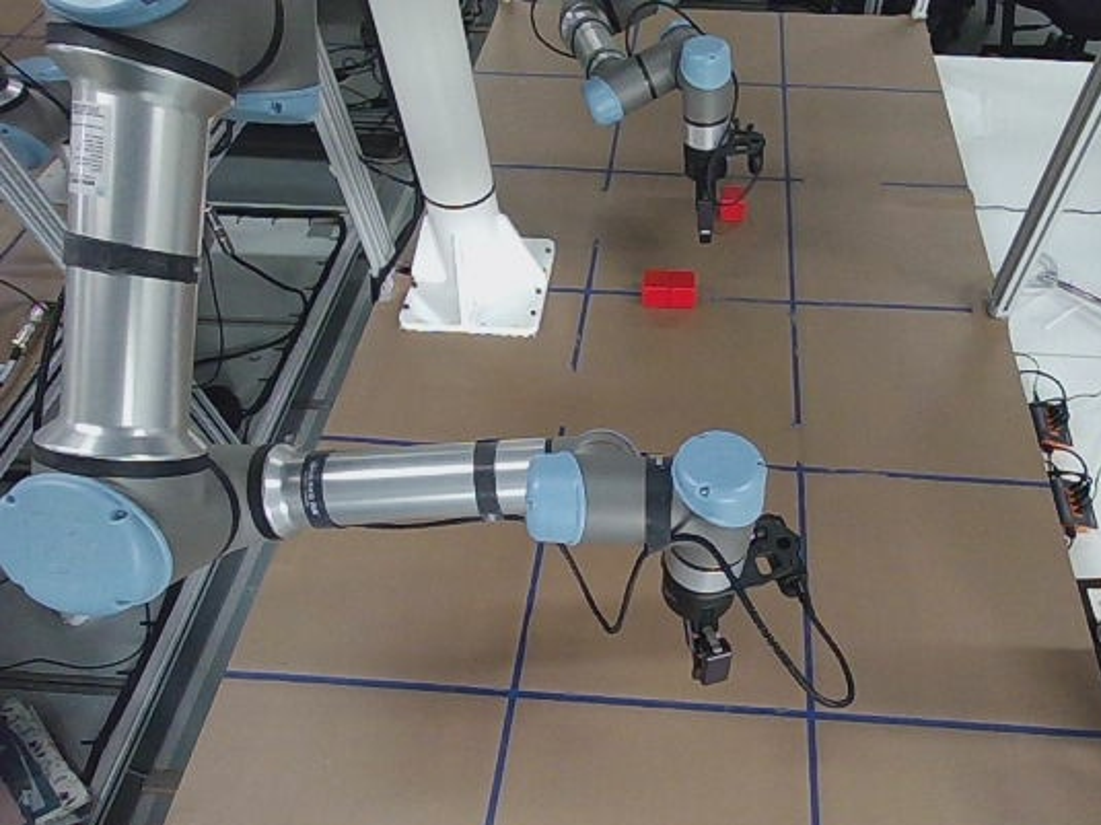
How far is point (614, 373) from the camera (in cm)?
136.2
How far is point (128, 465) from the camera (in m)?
0.567
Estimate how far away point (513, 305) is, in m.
1.436
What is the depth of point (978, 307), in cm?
145.4
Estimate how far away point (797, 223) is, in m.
1.619
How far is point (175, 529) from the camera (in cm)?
59.8
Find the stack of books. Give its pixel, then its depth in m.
(44, 809), 1.523 m
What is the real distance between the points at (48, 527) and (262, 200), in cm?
297.7
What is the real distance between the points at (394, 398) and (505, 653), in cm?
53.0
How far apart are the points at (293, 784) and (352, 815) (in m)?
0.092
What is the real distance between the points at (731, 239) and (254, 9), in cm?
110.8
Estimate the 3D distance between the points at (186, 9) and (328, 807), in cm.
84.5
